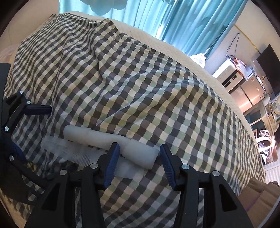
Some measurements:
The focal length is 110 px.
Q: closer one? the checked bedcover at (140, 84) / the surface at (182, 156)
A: Closer: the surface at (182, 156)
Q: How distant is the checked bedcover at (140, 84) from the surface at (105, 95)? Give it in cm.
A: About 5.2 cm apart.
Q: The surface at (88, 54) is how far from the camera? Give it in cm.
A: It's roughly 15.2 cm from the lens.
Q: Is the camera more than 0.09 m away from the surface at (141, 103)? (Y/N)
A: Y
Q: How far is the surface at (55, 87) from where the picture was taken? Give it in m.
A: Approximately 0.136 m.
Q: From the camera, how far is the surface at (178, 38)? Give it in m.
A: The camera is 1.401 m from the surface at (178, 38).
